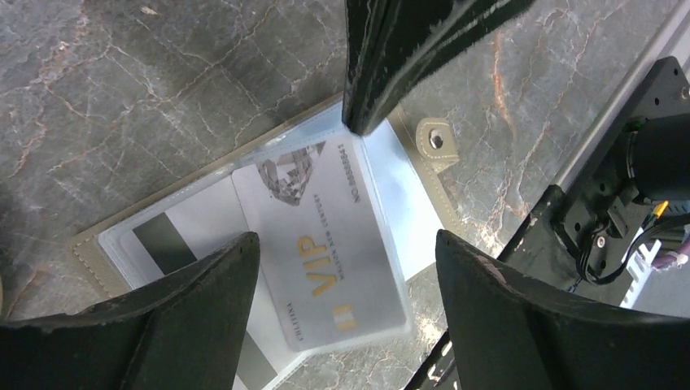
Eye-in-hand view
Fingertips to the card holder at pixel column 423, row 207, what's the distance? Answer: 68 millimeters.
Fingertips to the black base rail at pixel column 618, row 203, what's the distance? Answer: 226 millimeters.
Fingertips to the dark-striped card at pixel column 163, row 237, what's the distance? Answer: 73 millimeters.
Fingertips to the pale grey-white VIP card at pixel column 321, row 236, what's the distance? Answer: 10 millimeters.
